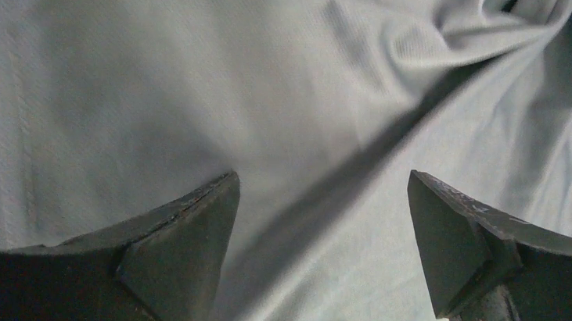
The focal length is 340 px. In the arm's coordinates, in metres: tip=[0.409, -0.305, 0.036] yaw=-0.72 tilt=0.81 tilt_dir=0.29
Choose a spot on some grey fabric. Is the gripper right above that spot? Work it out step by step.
Grey fabric: pixel (323, 69)
Spot straight below the gripper: (304, 168)
Error right in the picture ≈ 0.009 m
Error up in the picture ≈ 0.048 m
Picture right, in the arm's axes = (cos(yaw), sin(yaw)) = (cos(-0.72), sin(-0.72)) = (0.752, -0.659)
Picture up, in the arm's axes = (-sin(yaw), cos(yaw)) = (0.659, 0.752)
Move = error right * picture right + error up * picture up = 0.009 * (0.752, -0.659) + 0.048 * (0.659, 0.752) = (0.038, 0.030) m
Target = tip + move = (0.409, -0.305) + (0.038, 0.030) = (0.447, -0.275) m
Length of the move = sqrt(0.038^2 + 0.030^2) = 0.048 m
Lined up (within 0.02 m)? 0.048 >= 0.02, so no
